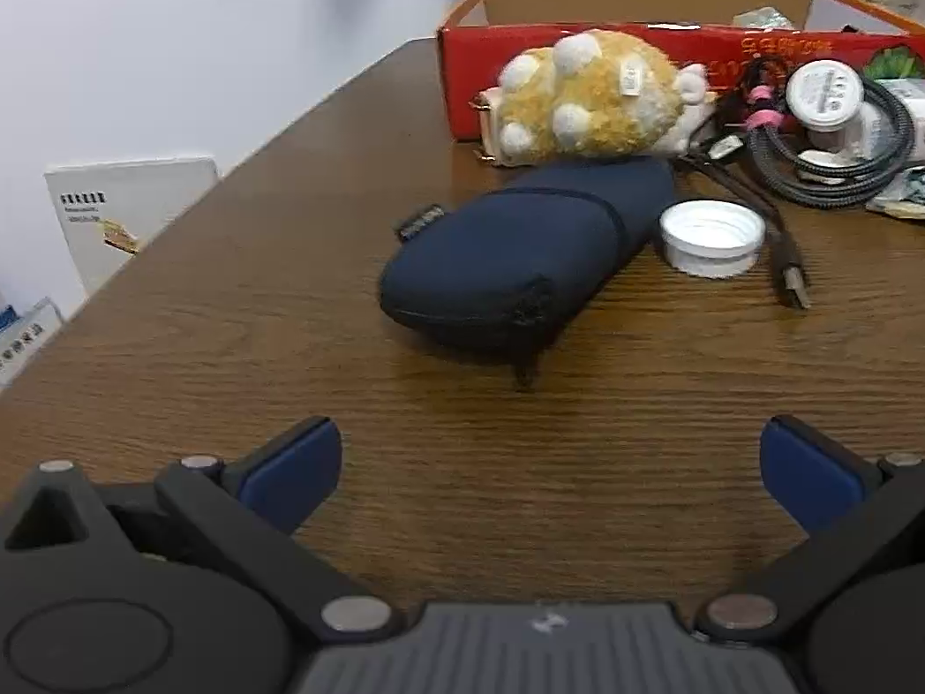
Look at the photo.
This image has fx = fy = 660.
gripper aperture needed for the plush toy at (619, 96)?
around 64mm
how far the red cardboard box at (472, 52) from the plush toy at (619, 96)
around 136mm
